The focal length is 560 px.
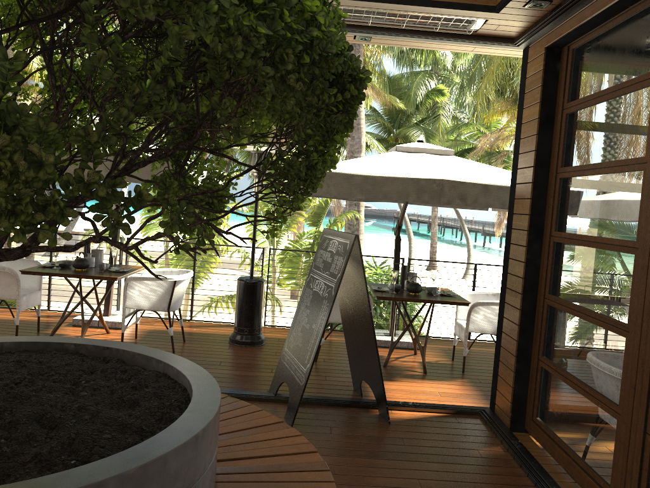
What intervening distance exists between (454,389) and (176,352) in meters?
2.71

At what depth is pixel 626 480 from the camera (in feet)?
9.52

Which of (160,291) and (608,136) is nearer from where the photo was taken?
(608,136)

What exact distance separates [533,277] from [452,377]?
5.78 feet

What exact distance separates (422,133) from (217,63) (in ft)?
102

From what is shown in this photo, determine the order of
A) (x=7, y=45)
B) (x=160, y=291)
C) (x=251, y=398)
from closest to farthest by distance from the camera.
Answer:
(x=7, y=45), (x=251, y=398), (x=160, y=291)

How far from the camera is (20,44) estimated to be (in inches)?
108

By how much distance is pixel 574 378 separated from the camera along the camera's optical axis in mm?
3543

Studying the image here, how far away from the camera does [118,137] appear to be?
9.74ft

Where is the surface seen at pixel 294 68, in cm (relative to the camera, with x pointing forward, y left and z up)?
(123, 7, 36)

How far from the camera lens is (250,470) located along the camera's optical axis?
7.29ft

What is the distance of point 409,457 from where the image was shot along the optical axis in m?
3.65

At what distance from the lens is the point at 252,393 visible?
4.53 m

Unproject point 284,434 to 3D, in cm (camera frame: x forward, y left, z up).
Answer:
(259, 19, -92)

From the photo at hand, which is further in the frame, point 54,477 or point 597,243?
point 597,243

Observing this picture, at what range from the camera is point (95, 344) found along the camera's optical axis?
2.67m

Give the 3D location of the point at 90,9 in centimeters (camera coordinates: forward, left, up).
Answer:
(90, 38, 36)

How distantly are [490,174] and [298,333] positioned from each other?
2225 millimetres

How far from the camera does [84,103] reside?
119 inches

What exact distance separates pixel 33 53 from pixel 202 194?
1.71 meters

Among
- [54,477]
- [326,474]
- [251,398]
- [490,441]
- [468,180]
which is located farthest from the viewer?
[468,180]

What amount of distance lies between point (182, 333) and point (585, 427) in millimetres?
4061
